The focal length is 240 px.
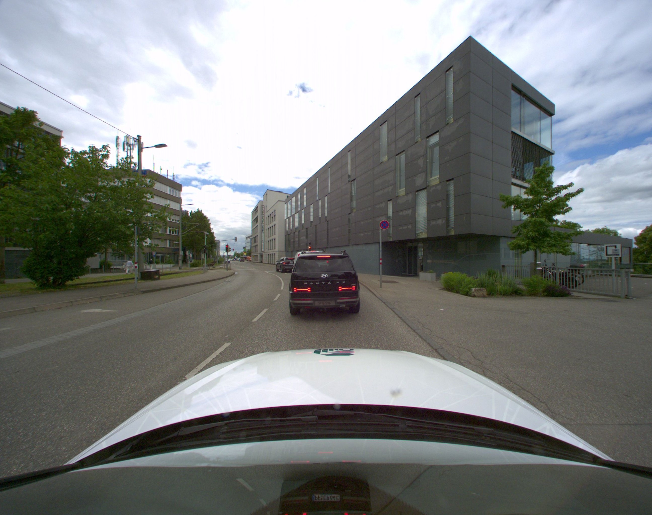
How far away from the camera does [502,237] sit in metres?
14.9

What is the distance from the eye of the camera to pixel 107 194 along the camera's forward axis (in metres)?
10.8

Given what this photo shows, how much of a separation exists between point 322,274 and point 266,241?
67311 millimetres

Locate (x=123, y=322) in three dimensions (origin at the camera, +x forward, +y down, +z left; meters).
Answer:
(6.37, 1.70, 5.40)

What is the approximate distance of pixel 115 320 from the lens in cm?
661

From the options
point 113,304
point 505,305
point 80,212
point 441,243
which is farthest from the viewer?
point 441,243

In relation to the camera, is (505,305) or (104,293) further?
(104,293)

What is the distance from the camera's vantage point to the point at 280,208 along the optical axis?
55.6 meters

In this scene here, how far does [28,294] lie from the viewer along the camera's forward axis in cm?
946

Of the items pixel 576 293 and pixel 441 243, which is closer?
pixel 576 293

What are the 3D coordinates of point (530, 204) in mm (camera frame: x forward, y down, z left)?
(10245, -2160, -8417)

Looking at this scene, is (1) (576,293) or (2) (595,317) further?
(1) (576,293)

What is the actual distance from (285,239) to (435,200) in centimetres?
3771

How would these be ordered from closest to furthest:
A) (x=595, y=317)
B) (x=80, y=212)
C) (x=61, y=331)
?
(x=61, y=331)
(x=595, y=317)
(x=80, y=212)

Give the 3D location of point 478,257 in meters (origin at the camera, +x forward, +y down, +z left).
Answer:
(15.97, 0.11, -9.69)

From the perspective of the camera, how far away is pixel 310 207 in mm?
35778

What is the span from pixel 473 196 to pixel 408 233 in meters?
4.93

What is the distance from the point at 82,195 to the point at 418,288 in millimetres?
14838

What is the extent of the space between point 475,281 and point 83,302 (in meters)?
15.3

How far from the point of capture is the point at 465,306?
23.1ft

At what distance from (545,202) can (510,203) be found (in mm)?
1177

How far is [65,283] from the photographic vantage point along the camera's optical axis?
11.4 metres

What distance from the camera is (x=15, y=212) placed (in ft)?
26.7
